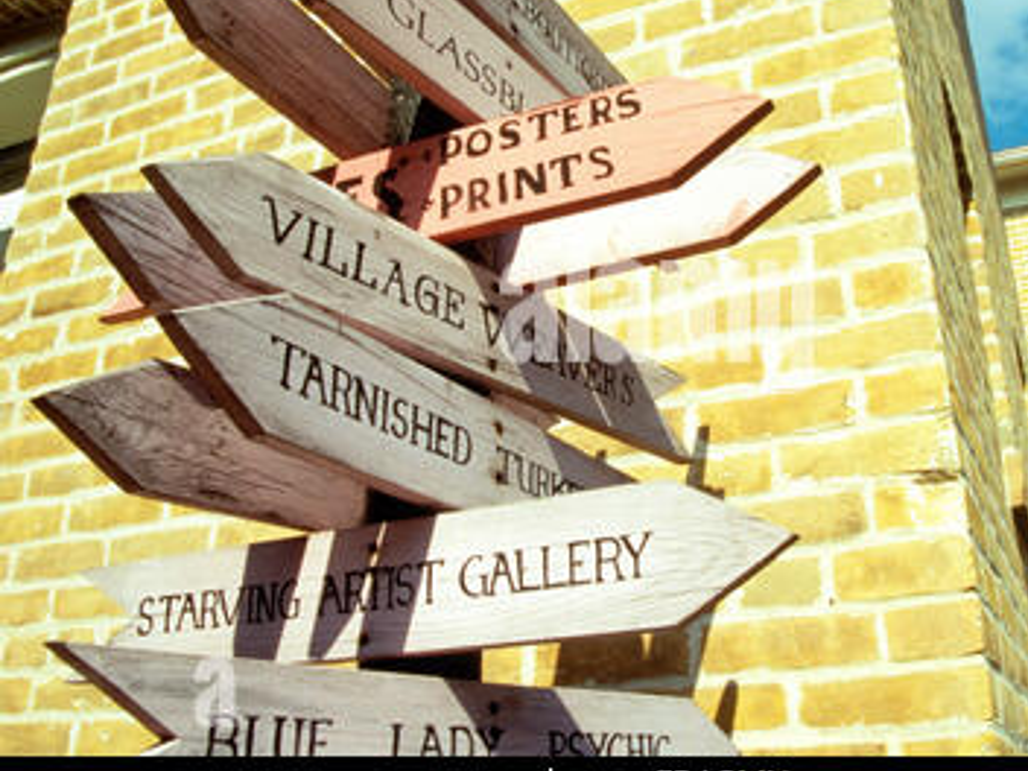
(1) Camera-wise, the brick seen at (900,699) or the wooden directional sign seen at (451,582), which is closer?
A) the brick
B) the wooden directional sign
Solution: B) the wooden directional sign
(2) How far away does point (16,670) sit from the point where this was shot?
A) 13.8 feet
B) 30.2 feet
C) 6.3 feet
Solution: C) 6.3 feet
(3) Given point (795,290) and point (535,165), return the one closer to the camera.
A) point (795,290)
B) point (535,165)
Solution: B) point (535,165)
(4) Looking at this photo, what's the depth of point (784,308)?
A) 5.4 feet
B) 3.0 feet
Solution: A) 5.4 feet
